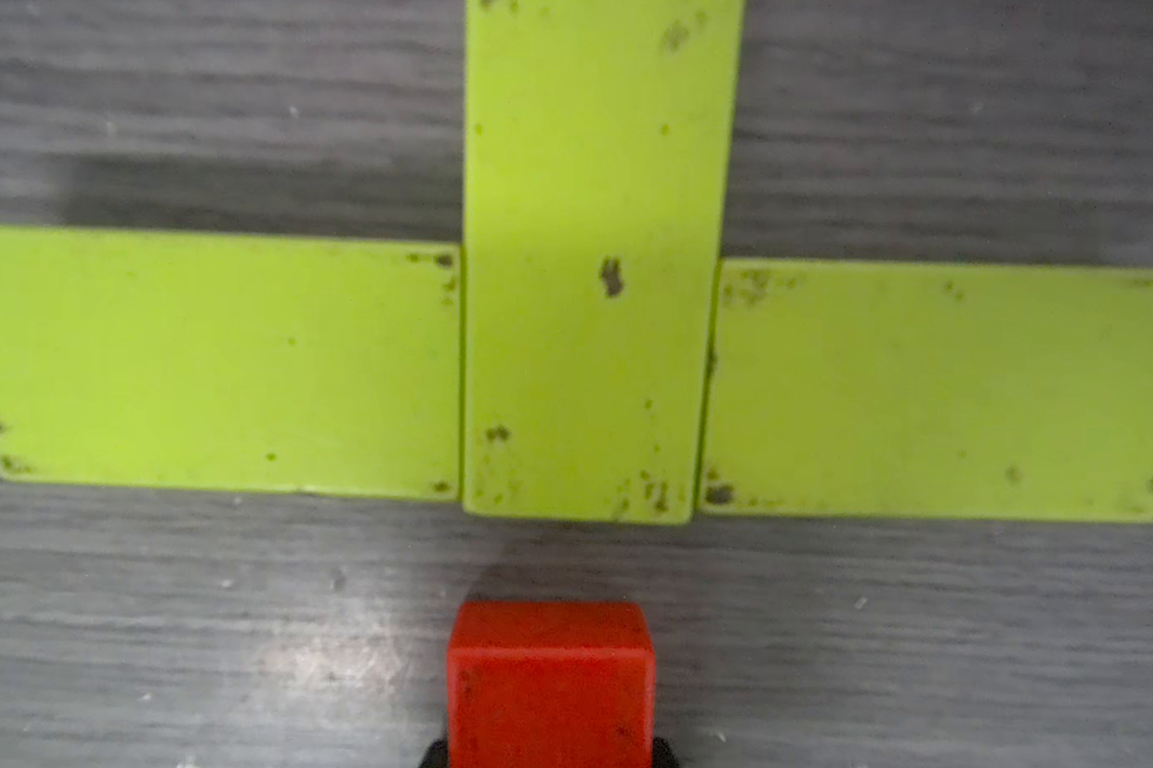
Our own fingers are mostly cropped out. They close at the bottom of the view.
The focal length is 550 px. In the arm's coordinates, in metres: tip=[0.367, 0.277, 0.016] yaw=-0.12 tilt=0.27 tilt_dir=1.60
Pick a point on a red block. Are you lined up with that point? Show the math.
Red block: pixel (552, 679)
Spot straight below the gripper: (558, 766)
Offset right in the picture: about -0.001 m
Offset up in the picture: about 0.025 m
Picture right, in the arm's axes = (cos(yaw), sin(yaw)) = (cos(-0.12), sin(-0.12)) = (0.993, -0.120)
Picture up, in the arm's axes = (-sin(yaw), cos(yaw)) = (0.120, 0.993)
Move = offset right * picture right + offset up * picture up = -0.001 * (0.993, -0.120) + 0.025 * (0.120, 0.993) = (0.002, 0.025) m
Goal = tip + move = (0.367, 0.277) + (0.002, 0.025) = (0.369, 0.302) m
Length of the move = sqrt(0.002^2 + 0.025^2) = 0.025 m
Lined up (within 0.02 m)? 0.025 >= 0.02, so no
